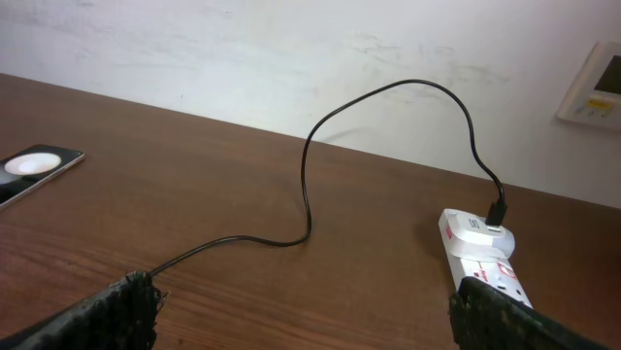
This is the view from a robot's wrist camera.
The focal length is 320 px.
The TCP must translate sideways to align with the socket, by 18.9 cm right.
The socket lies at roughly 34.2 cm from the camera.
